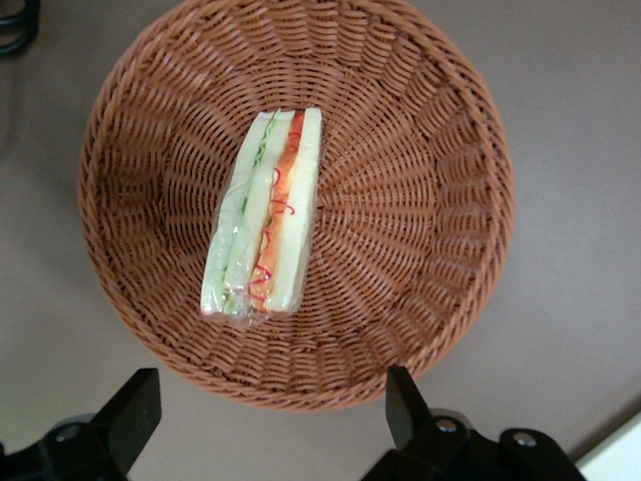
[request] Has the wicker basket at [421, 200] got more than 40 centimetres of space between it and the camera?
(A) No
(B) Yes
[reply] (A) No
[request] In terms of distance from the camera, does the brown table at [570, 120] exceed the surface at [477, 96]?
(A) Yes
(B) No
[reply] (A) Yes
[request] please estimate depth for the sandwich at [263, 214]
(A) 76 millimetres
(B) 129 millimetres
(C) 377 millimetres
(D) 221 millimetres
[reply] (D) 221 millimetres
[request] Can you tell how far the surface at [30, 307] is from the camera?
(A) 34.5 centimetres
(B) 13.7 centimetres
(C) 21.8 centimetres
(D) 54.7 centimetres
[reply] (A) 34.5 centimetres
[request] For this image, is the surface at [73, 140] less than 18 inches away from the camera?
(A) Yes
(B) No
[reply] (A) Yes
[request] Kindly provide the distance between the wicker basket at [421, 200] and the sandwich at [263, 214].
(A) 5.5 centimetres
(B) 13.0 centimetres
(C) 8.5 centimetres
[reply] (B) 13.0 centimetres
